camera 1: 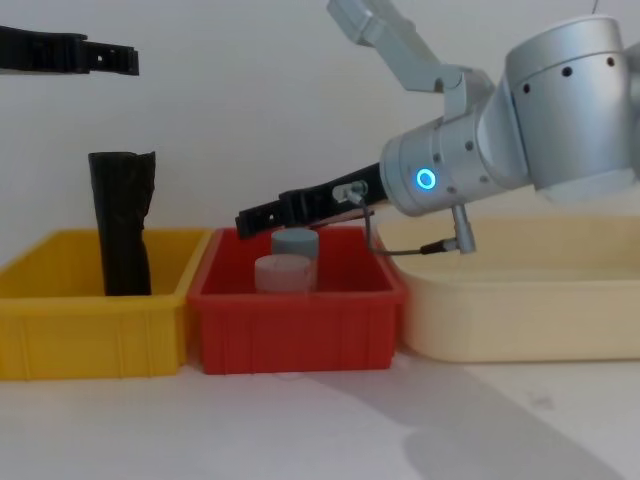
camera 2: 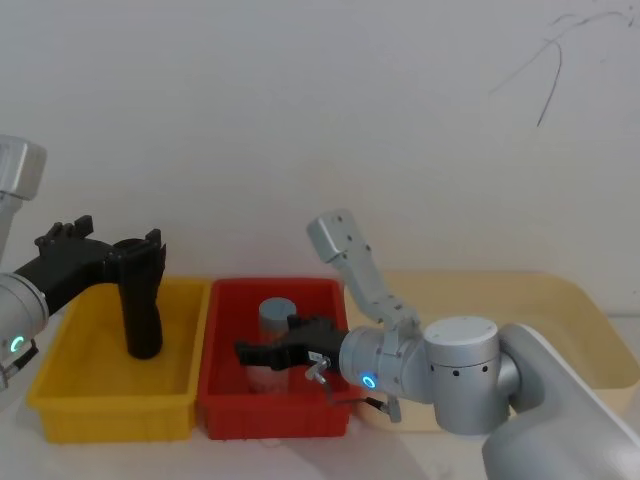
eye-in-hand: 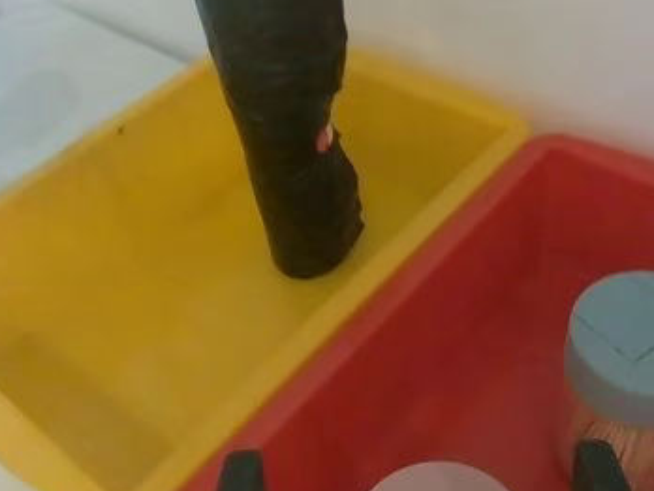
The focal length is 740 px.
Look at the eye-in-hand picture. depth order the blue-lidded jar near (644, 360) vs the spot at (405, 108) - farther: The spot at (405, 108).
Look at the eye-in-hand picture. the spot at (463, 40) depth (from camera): 398 millimetres.
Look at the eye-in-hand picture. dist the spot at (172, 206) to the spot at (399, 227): 132 millimetres.
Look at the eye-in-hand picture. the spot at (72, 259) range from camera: 405 millimetres.
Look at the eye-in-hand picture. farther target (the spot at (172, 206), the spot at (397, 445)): The spot at (172, 206).
